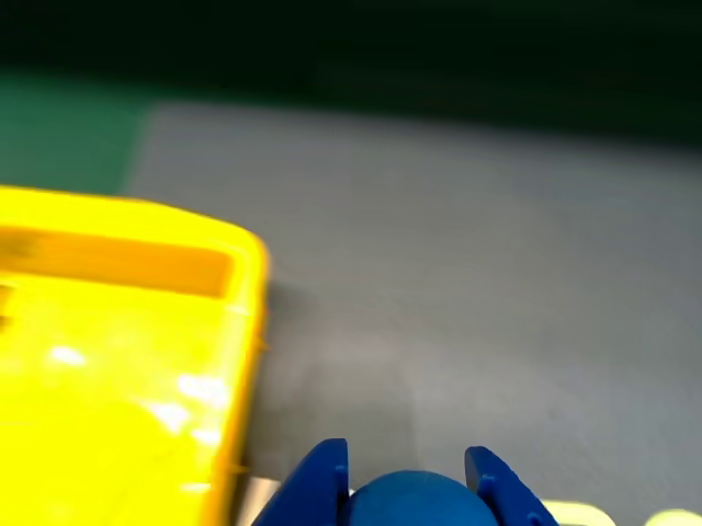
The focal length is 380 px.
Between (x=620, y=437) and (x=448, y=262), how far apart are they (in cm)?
10.5

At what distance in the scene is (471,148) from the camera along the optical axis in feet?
0.690

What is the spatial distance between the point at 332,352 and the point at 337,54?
17.0cm

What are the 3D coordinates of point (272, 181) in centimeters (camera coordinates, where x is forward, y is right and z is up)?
(20.3, -4.1, 4.6)

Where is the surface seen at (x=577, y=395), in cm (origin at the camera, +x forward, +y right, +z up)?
(16.9, 10.1, -5.6)

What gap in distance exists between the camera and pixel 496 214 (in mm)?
198

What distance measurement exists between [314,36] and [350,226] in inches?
4.49

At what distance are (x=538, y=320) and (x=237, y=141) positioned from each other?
180 mm

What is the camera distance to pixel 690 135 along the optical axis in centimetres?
21.2

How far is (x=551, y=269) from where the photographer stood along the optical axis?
0.617 ft

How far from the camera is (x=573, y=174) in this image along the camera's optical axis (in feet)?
0.672

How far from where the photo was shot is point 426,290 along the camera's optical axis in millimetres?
186

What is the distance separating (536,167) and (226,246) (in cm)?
16.9

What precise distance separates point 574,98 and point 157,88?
0.242 metres

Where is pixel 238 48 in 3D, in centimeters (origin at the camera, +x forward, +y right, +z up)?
(22.3, -6.4, 12.8)

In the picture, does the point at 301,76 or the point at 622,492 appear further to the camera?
the point at 301,76

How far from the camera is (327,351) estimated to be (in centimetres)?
17.7

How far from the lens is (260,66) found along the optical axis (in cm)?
22.4

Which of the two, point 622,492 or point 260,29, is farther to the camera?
point 260,29

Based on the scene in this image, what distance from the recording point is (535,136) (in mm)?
212
